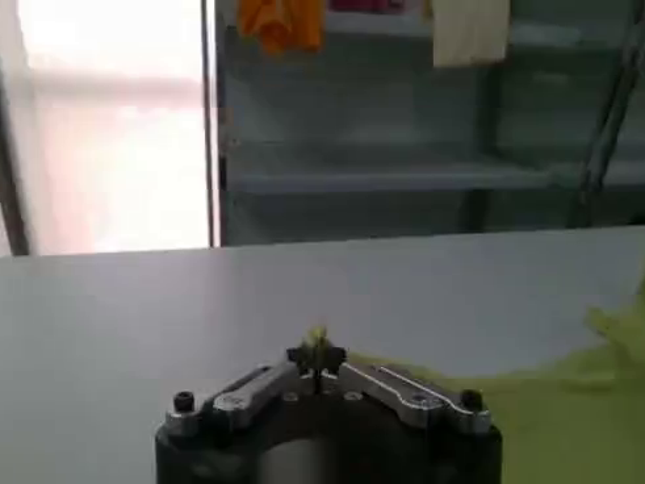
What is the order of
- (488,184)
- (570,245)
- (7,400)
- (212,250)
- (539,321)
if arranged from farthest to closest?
(488,184)
(570,245)
(212,250)
(539,321)
(7,400)

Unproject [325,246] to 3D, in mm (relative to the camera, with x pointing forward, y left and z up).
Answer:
(521, -2, -6)

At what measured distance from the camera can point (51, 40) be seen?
130.3cm

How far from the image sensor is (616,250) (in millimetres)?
569

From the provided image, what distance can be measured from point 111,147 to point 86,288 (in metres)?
1.242

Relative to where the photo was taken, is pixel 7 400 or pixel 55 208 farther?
pixel 55 208

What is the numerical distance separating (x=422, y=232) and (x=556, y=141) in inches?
20.30

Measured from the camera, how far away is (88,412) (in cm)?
25.5

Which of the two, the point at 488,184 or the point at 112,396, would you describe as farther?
the point at 488,184

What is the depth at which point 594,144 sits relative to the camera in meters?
1.161

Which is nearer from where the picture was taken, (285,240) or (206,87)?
(206,87)

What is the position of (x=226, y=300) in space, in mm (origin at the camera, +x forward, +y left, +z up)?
(389, 88, -53)

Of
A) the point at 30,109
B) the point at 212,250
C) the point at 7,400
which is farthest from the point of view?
the point at 30,109

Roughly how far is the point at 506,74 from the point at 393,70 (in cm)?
36.2

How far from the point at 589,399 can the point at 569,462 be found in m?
0.061

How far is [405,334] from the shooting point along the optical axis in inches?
14.28

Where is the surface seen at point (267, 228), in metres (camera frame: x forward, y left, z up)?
(1.449, 0.188, 0.046)

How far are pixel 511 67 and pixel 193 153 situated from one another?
1.083 meters

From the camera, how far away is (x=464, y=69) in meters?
1.468

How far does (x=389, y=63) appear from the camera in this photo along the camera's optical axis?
138.7cm

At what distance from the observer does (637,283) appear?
0.484 meters

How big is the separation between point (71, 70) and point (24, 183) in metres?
0.431

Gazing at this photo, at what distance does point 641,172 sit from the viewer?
139.8 cm
